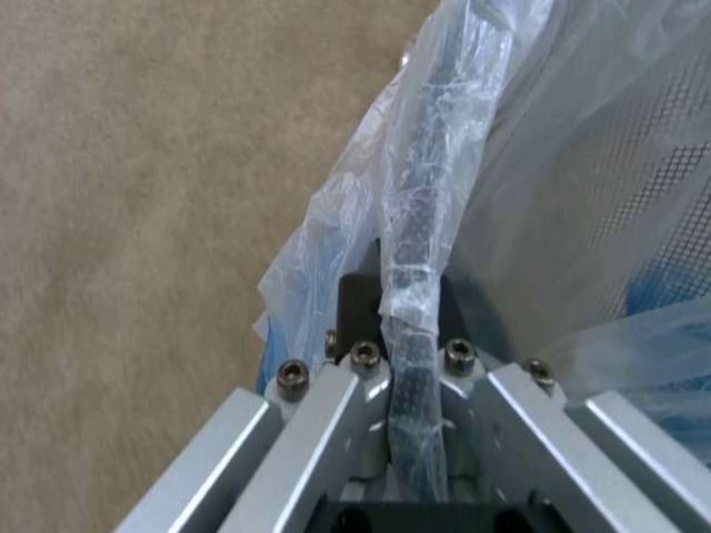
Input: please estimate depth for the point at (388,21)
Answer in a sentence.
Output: It's about 588mm away.
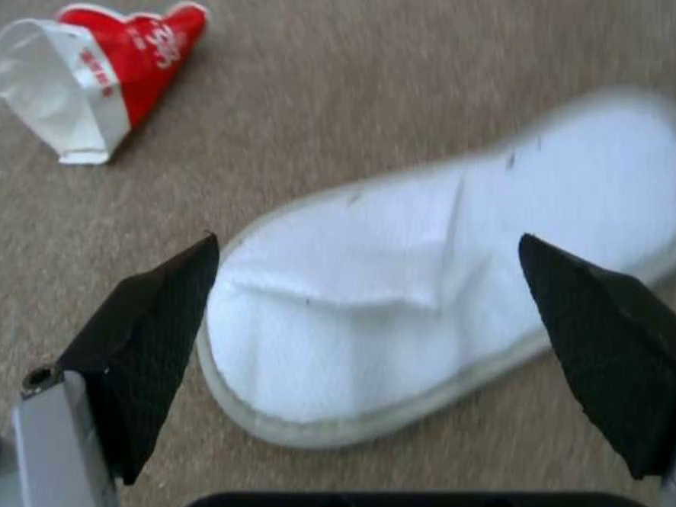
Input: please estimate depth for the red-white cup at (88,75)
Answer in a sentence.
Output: It's about 245mm away.
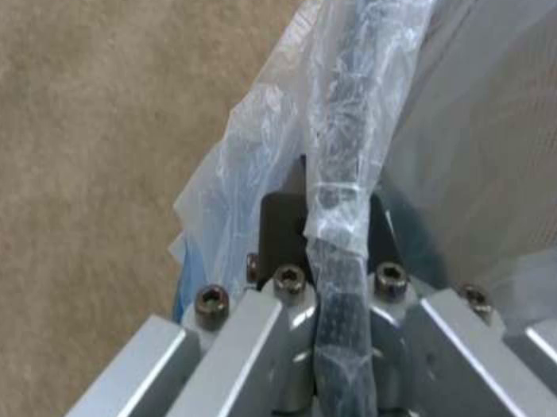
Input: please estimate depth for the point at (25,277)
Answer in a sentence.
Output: It's about 329mm away.
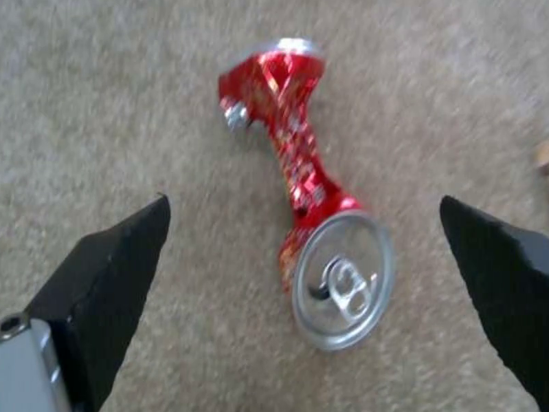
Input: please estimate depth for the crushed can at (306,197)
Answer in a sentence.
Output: It's about 153mm away.
